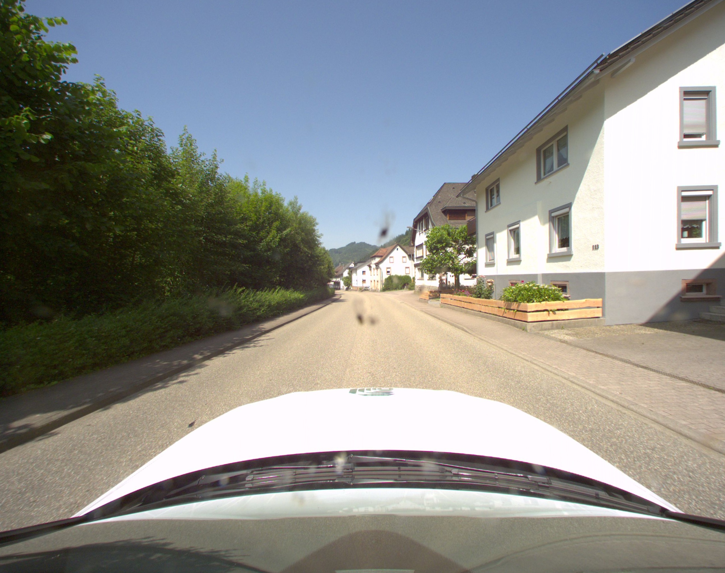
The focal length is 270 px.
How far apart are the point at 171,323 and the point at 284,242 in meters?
14.9

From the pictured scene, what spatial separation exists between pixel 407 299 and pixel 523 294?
64.7 ft

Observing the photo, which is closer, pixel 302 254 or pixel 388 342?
pixel 388 342

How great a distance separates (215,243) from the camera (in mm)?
15223

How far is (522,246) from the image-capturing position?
40.1 feet

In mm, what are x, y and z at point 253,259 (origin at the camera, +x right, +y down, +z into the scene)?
(-8124, -1803, 19346)

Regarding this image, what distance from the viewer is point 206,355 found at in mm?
6550

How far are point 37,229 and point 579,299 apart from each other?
1346 cm

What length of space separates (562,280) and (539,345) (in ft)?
15.7

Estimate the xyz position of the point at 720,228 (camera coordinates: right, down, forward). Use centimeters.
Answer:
(1055, -167, 811)

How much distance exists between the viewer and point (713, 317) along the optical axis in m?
7.71

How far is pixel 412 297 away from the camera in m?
30.3

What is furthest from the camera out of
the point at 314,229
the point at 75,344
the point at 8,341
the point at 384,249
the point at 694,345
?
the point at 384,249

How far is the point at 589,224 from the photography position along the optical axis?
8.65 m

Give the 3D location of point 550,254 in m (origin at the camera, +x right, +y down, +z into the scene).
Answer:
(7.06, -1.15, 10.50)

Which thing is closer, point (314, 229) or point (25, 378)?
point (25, 378)

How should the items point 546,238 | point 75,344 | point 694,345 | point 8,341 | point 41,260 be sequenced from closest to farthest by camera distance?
point 8,341, point 75,344, point 694,345, point 41,260, point 546,238

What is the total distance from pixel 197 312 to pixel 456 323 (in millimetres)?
8842

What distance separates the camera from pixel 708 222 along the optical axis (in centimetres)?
814

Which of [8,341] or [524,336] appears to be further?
[524,336]

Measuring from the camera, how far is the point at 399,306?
2059cm

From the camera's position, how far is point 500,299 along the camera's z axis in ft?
33.8

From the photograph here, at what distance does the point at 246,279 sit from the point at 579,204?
16084 millimetres
